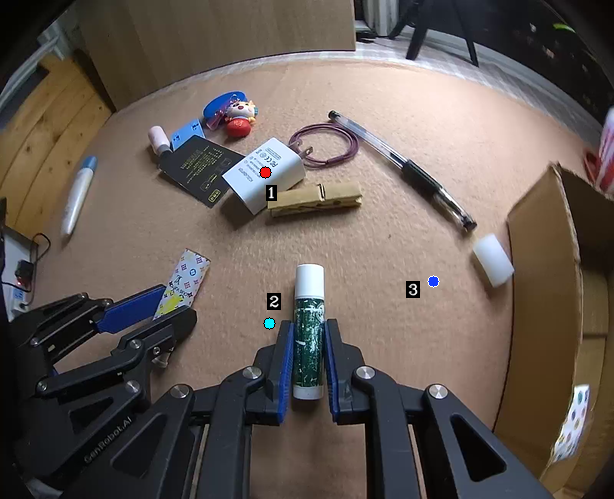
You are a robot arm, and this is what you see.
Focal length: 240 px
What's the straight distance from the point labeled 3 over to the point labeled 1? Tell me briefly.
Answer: Estimated: 122mm.
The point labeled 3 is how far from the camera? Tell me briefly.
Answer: 125mm.
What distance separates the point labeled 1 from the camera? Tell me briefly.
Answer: Close to 140mm.
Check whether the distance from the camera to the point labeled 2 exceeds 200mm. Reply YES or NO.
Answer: NO
